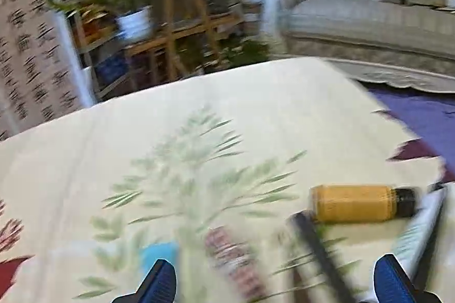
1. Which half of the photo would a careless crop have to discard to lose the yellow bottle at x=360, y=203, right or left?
right
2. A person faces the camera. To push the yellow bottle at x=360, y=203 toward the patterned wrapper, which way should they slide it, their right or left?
right
